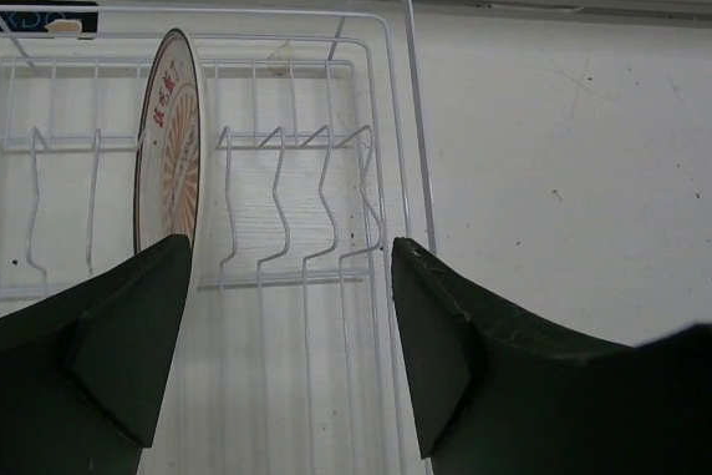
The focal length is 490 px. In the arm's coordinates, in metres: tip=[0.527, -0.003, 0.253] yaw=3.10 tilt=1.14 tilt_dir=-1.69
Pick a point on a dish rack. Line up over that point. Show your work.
Dish rack: pixel (285, 394)
Going straight down, the gripper lands at: (250, 291)
Error right in the image ≈ 0.027 m
Error up in the image ≈ -0.076 m
Image right, in the arm's axes = (cos(yaw), sin(yaw)) = (cos(3.10), sin(3.10)) = (-0.999, 0.042)
Image up, in the arm's axes = (-sin(yaw), cos(yaw)) = (-0.042, -0.999)
Move = error right × image right + error up × image up = 0.027 × (-0.999, 0.042) + (-0.076) × (-0.042, -0.999) = (-0.024, 0.077) m
Goal = tip + move = (0.527, -0.003) + (-0.024, 0.077) = (0.503, 0.074) m
Distance to move = √((-0.024)² + 0.077²) = 0.081 m
Lined up already (within 0.02 m)? 0.081 ≥ 0.02, so no
